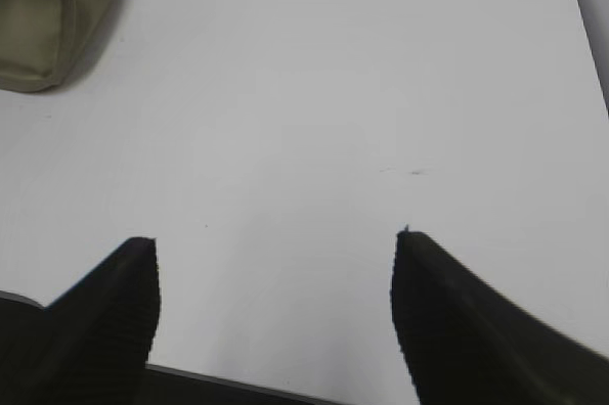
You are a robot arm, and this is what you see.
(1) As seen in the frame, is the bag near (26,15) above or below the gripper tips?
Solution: Above
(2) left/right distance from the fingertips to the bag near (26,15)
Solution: Left by 0.19m
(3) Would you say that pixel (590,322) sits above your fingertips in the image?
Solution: No
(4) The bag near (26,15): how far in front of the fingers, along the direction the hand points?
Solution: Approx. 0.31m
